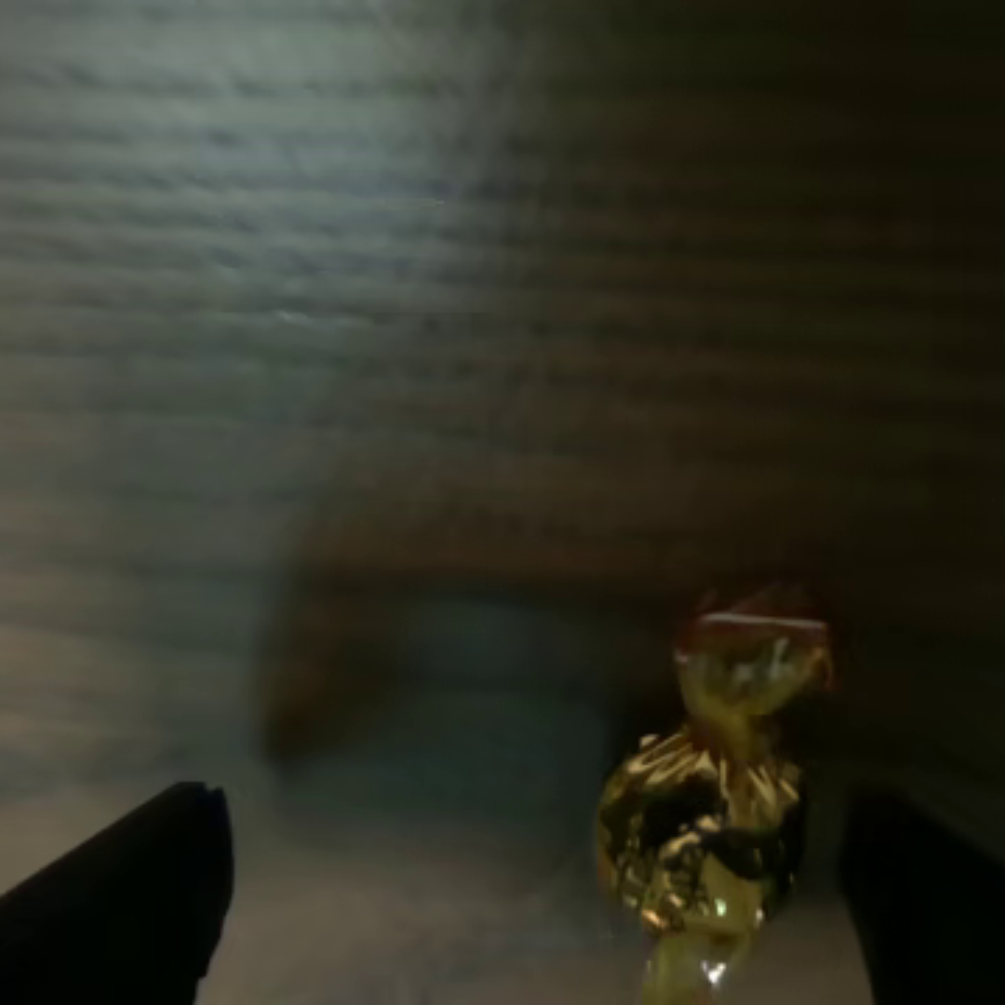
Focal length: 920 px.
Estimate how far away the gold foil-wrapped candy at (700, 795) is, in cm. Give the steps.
Actual size ≈ 2.1 cm
Edge pixels: (603, 782), (805, 810)
Size in pixels = √((805 − 603)² + (810 − 782)²) = 204 px
Depth = focal length × actual size ÷ size in pixels = 920 × 2.1 ÷ 204 = 9.5 cm
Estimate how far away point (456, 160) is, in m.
0.080
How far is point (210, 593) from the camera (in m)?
0.097
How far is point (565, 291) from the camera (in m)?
0.083
